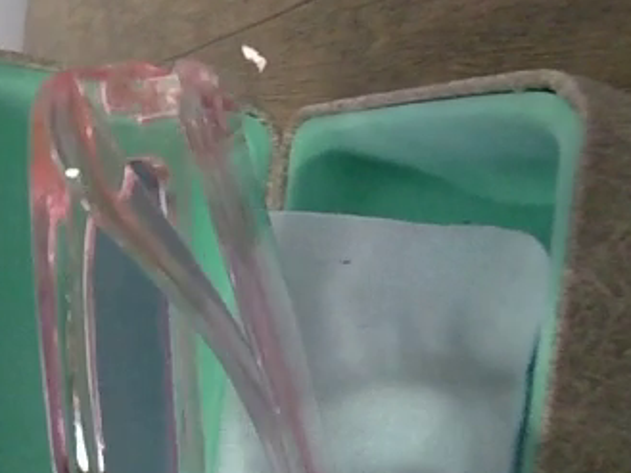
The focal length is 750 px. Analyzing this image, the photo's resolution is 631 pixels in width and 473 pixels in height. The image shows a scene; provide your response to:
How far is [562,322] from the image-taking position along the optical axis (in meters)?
0.08

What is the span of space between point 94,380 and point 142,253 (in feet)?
0.05

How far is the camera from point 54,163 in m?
0.08

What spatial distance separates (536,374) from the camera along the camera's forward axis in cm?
8.3

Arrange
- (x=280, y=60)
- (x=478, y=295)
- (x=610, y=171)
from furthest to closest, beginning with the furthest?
(x=280, y=60)
(x=478, y=295)
(x=610, y=171)

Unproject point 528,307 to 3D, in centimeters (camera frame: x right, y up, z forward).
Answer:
(2.6, -0.9, 9.8)

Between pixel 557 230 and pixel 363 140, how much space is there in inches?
1.78

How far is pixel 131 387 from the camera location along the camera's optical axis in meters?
0.09

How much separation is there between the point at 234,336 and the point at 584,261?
4.1 centimetres

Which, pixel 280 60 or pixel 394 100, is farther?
pixel 280 60

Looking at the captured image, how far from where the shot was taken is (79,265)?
83mm

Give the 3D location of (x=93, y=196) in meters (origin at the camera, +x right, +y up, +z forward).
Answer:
(-0.026, 0.005, 0.084)

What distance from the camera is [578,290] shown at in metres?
0.08

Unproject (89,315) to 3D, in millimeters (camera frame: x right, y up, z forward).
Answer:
(-26, -9, 83)

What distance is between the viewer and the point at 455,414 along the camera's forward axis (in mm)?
98

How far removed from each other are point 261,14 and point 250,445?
120mm

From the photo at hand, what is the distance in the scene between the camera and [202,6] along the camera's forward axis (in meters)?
0.22

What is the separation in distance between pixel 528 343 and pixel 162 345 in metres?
0.04

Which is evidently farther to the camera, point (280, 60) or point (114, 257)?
point (280, 60)

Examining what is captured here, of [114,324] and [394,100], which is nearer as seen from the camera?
[114,324]

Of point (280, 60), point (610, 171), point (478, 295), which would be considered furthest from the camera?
point (280, 60)

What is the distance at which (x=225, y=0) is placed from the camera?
0.21 m

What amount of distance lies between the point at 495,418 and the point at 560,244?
26 mm
